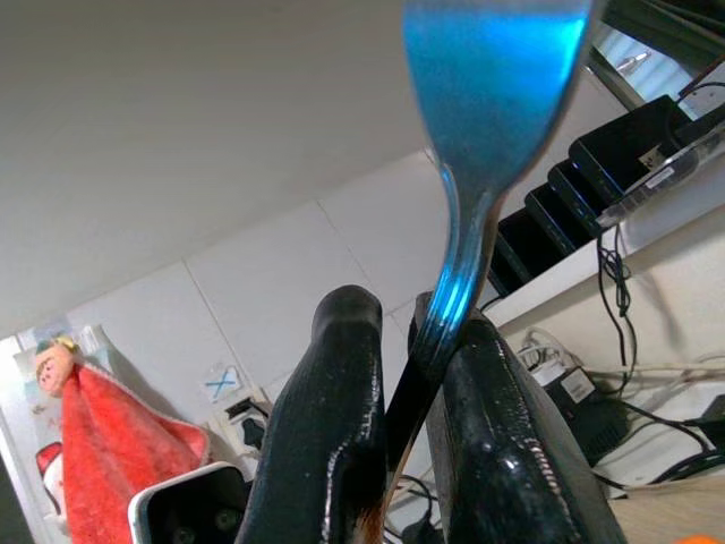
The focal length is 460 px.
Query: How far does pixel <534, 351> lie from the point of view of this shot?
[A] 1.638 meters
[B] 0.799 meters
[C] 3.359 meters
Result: [B] 0.799 meters
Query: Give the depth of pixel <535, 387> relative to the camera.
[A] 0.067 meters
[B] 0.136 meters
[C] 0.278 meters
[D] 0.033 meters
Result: [A] 0.067 meters
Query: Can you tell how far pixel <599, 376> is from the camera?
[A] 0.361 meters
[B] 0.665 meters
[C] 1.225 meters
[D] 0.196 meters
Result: [B] 0.665 meters
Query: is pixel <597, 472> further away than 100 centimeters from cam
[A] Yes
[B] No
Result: [B] No
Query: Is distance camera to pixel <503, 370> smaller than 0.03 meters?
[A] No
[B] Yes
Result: [A] No
